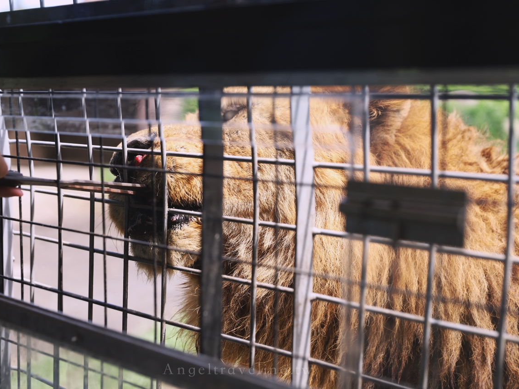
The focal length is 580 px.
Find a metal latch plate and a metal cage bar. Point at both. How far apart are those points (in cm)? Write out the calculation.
Metal latch plate: pixel (406, 212), depth ≈ 55.0 cm
Metal cage bar: pixel (210, 223), depth ≈ 66.0 cm
Offset in the image plane ≈ 18.9 cm
Depth offset = 66.0 - 55.0 = 11.0 cm
Total distance = √(offset in the image plane² + depth offset²) = √(18.9² + 11.0²) = 21.9 cm
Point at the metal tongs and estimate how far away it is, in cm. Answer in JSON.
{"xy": [65, 184], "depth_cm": 82.9}
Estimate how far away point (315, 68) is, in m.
0.56
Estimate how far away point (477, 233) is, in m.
1.14
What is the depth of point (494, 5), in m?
0.51
